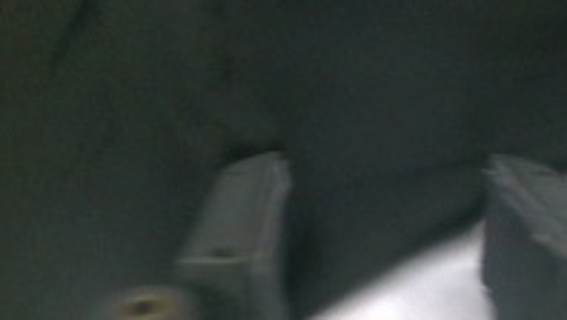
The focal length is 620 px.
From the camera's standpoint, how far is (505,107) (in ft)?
0.356

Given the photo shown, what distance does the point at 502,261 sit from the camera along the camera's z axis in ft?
0.269

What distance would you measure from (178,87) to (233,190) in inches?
1.79

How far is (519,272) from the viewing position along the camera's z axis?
77 mm

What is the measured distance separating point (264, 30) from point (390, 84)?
32 mm

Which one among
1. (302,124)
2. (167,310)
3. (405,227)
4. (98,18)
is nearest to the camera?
(167,310)

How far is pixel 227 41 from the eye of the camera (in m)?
0.135

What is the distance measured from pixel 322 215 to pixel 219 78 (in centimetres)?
4.4

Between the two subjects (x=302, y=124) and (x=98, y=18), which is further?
(x=98, y=18)

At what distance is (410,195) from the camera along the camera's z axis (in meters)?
0.098

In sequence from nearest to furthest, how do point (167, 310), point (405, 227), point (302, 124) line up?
point (167, 310) → point (405, 227) → point (302, 124)

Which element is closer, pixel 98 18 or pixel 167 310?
pixel 167 310

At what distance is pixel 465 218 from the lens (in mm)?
93

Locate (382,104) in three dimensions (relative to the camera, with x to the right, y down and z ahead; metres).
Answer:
(0.019, -0.010, 0.115)

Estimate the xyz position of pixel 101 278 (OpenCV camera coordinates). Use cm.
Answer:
(-3.0, 2.0, 10.7)

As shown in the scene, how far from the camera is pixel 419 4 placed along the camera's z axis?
12.9 centimetres

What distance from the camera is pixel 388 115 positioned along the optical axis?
11.3 cm

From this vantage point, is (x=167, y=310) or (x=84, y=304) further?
(x=84, y=304)

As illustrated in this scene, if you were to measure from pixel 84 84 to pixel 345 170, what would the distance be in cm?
6.5

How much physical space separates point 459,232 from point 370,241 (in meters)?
0.014

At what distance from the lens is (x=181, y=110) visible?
12.8cm

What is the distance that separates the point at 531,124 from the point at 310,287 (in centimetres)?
4.8

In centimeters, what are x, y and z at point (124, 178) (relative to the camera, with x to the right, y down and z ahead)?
(-3.0, 0.4, 12.1)
